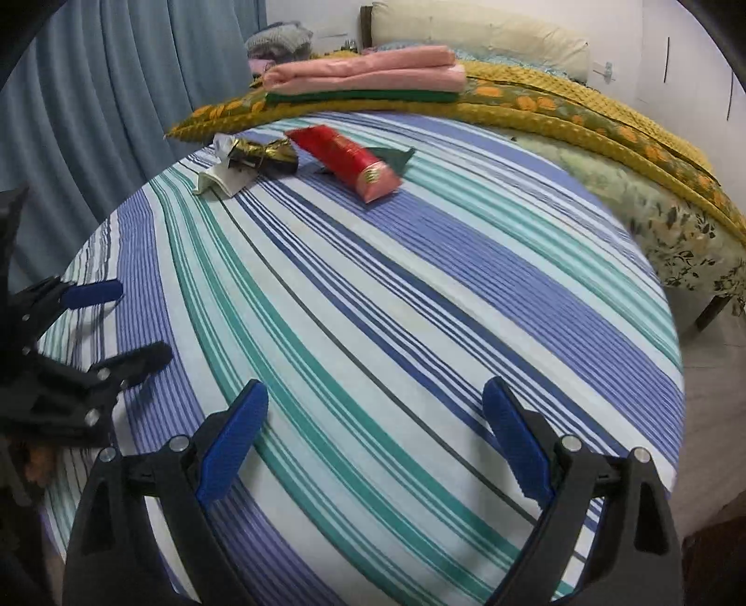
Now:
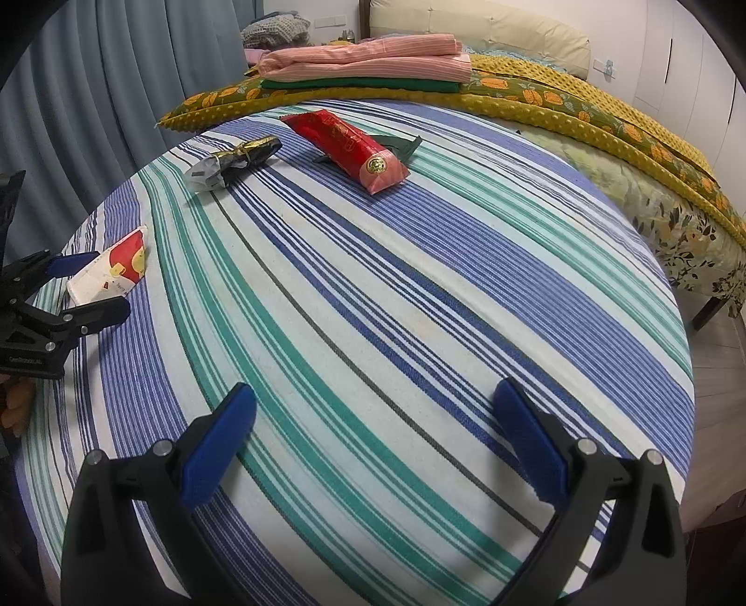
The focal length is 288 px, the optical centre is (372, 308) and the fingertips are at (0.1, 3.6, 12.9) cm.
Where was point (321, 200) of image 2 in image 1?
[320, 208]
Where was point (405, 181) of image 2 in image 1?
[398, 189]
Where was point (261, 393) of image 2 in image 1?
[272, 384]
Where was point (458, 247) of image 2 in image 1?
[445, 249]
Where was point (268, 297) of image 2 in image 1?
[275, 295]
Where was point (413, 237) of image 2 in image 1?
[404, 241]
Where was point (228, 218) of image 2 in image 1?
[237, 225]
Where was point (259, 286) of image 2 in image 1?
[267, 285]
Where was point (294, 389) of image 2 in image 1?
[300, 377]
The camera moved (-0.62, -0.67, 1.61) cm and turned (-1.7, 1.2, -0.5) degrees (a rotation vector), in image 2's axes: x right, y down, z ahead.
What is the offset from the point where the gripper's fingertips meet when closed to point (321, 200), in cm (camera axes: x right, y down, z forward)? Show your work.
Same point in image 1: (320, 208)
Lens distortion: small
With the camera's turn undone = (320, 208) rotated by (1.7, -1.2, 0.5) degrees = (314, 197)
Shift in x = 314 - 321 = -7 px, too small to triangulate
Estimated depth ≈ 19.2 cm
Right of the camera ≈ -3.7 cm
Down from the camera ≈ -7.6 cm
From the fingertips = (right, down, depth) - fingertips = (-3.7, -7.6, 19.2) - (0.1, 3.6, 12.9) = (-3.8, -11.2, 6.3) cm
Would closing now pinch that exact spot? no
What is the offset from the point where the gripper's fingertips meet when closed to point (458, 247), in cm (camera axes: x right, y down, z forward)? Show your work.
Same point in image 1: (445, 249)
Lens distortion: small
With the camera's turn undone = (445, 249) rotated by (1.7, -1.2, 0.5) degrees = (440, 241)
Shift in x = 440 - 458 = -18 px
Pixels from centre = 440 - 372 = 68 px
Depth = (focal length · move right - pixels from centre · move ahead) / shift = (288 · (-0.62) - 68 · 1.61) / (-18) = (-178.56 - 109.48) / (-18) = -288.04 / (-18) = 16.0 cm
Right of the camera ≈ 5.0 cm
Down from the camera ≈ -3.5 cm
From the fingertips = (right, down, depth) - fingertips = (5.0, -3.5, 16.0) - (0.1, 3.6, 12.9) = (4.9, -7.1, 3.1) cm
Would closing now pinch that exact spot? no
